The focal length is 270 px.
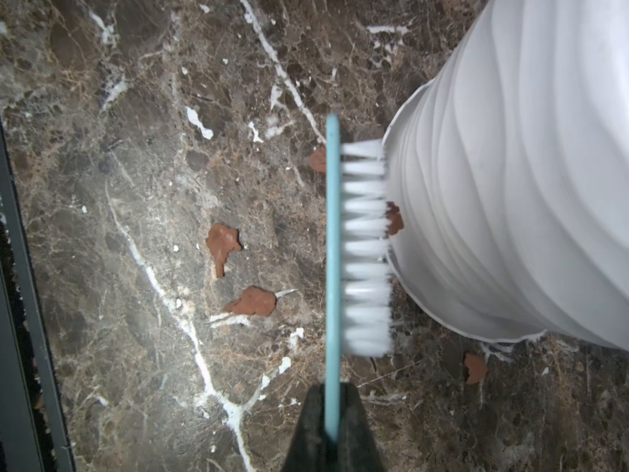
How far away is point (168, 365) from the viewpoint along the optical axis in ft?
0.684

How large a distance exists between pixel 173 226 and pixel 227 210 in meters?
0.044

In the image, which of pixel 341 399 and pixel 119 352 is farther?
pixel 119 352

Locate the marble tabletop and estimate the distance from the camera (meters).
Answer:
(117, 204), 0.219 meters

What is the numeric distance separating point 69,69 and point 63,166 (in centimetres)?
7.4

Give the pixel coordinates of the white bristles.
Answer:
(365, 228)

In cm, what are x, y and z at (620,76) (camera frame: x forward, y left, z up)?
(5.8, -7.0, 3.4)

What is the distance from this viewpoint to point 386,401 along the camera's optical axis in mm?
214

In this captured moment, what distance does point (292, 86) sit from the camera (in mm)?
237

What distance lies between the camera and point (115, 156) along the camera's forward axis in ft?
0.729

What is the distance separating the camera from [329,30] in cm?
24.5

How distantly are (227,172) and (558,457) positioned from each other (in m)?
0.368

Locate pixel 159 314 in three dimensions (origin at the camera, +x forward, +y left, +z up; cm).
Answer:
(21.2, 11.9, -5.7)

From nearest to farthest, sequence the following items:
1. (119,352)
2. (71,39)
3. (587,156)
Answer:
1. (587,156)
2. (119,352)
3. (71,39)

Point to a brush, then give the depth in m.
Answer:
(334, 245), 0.080 m

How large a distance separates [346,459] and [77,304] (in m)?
0.237

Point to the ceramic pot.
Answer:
[548, 183]

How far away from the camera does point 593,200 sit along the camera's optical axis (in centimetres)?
6.7

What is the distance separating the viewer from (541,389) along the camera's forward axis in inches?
8.79

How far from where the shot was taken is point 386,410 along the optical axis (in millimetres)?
214

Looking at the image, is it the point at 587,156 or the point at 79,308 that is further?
the point at 79,308
